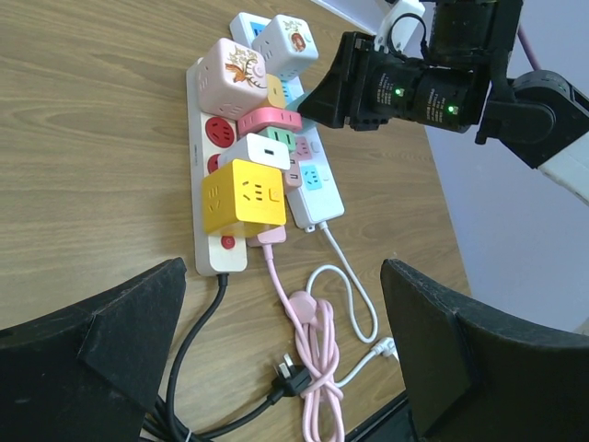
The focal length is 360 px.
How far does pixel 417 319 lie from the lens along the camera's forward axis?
110 millimetres

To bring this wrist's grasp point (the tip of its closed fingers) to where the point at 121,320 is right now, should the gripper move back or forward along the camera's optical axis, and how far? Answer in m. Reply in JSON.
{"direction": "back", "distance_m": 0.052}

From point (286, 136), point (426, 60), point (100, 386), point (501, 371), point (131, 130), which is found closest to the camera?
point (501, 371)

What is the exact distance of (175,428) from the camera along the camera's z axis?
29.6cm

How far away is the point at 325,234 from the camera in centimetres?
52.0

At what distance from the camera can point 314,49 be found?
0.456 metres

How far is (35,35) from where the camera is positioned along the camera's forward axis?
0.319 metres

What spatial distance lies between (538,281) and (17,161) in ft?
2.930

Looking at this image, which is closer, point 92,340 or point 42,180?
point 92,340

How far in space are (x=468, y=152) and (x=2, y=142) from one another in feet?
2.777

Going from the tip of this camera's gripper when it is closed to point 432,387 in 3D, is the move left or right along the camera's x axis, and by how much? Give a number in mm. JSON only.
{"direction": "right", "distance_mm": 43}

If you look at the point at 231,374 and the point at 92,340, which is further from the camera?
the point at 231,374

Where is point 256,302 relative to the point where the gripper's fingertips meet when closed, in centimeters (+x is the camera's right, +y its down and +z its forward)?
(-4.1, 7.1, 26.1)

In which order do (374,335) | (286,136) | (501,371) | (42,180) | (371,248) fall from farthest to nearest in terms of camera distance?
(371,248)
(374,335)
(286,136)
(42,180)
(501,371)

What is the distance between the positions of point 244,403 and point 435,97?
356 mm

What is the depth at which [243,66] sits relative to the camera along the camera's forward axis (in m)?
0.361

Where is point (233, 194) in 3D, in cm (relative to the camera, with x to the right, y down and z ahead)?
(-5.7, -2.8, 31.9)

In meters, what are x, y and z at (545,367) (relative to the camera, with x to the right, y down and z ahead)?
(0.037, 0.021, 0.054)

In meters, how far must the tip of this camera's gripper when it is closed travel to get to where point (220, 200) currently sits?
0.199

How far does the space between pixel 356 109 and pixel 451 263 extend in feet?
1.730

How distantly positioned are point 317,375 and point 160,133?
1.033ft

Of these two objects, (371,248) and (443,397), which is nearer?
(443,397)

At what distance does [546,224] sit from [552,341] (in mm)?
824

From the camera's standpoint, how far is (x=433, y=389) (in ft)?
0.323

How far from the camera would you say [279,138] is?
1.312 feet

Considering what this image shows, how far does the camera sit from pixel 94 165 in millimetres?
327

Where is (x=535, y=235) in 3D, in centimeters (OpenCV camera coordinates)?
(50.4, 1.9, 75.5)
